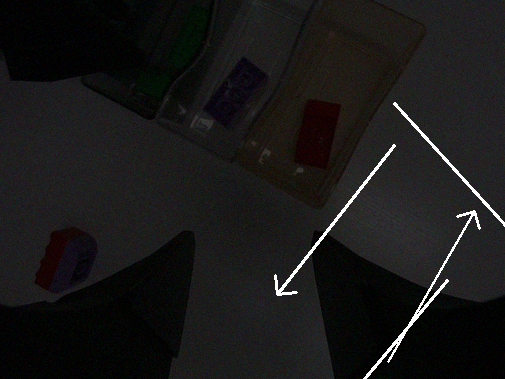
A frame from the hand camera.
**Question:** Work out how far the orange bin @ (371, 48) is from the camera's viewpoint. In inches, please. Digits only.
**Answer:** 11.4

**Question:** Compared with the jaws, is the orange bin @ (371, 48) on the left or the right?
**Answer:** right

